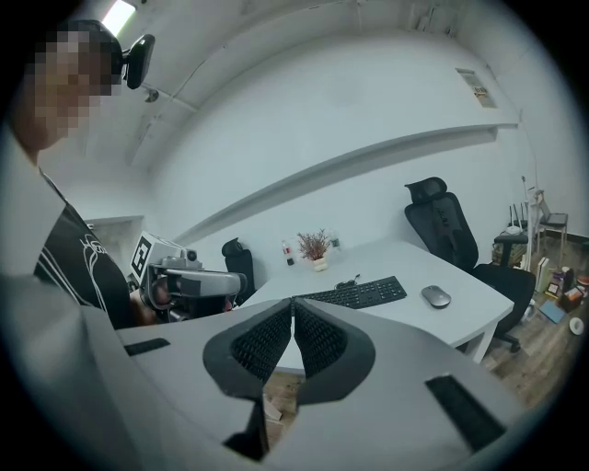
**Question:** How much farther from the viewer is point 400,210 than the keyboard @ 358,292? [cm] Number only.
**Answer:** 50.4

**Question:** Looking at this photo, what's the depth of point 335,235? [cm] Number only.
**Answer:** 115.4

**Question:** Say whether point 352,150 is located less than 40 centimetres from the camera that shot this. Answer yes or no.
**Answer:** no

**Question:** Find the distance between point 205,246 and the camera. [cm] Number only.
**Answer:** 167.2

